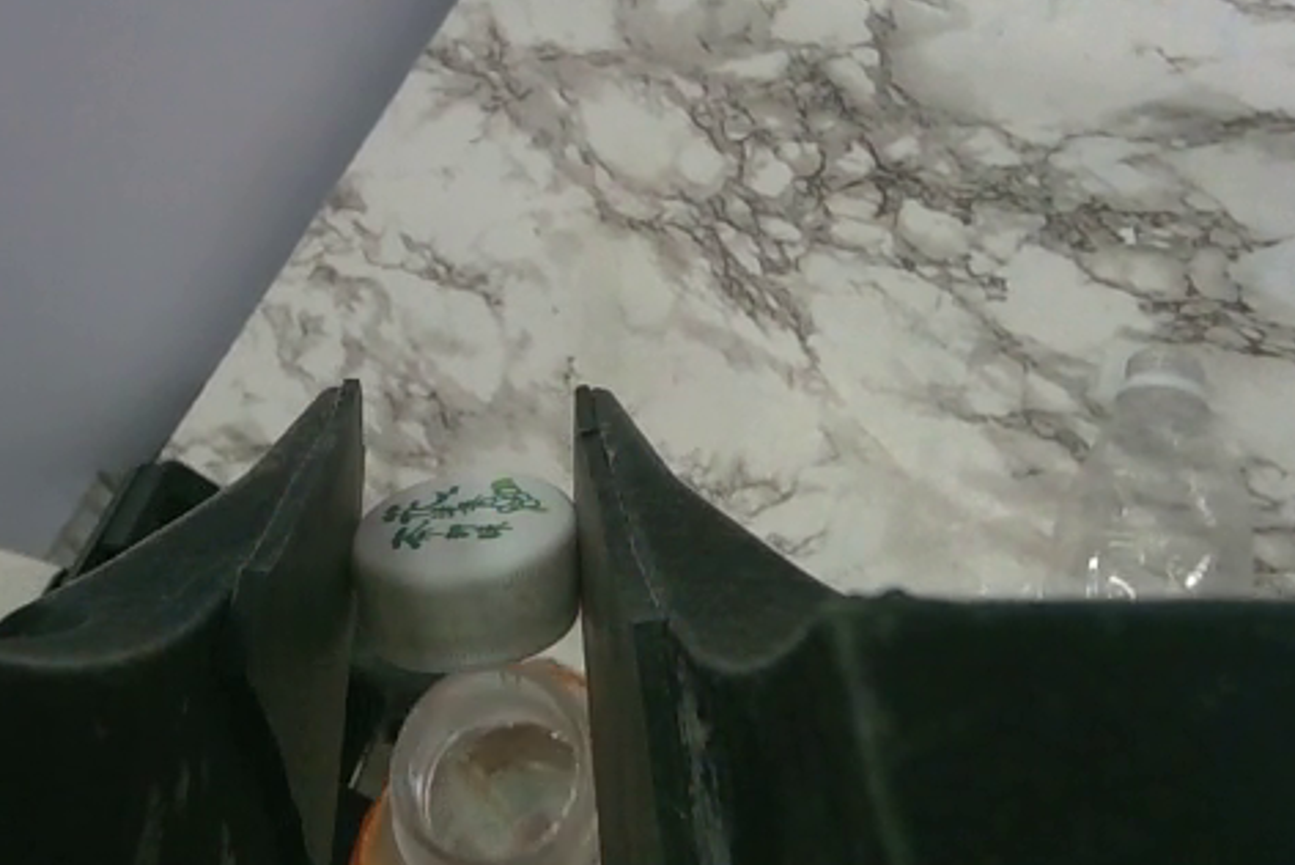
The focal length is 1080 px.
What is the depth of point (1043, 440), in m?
0.455
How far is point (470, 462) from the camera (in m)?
0.607
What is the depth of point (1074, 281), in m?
0.472
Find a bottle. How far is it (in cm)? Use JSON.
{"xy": [1156, 514], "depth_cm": 41.9}
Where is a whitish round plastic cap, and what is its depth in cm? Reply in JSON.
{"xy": [467, 564], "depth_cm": 12.6}
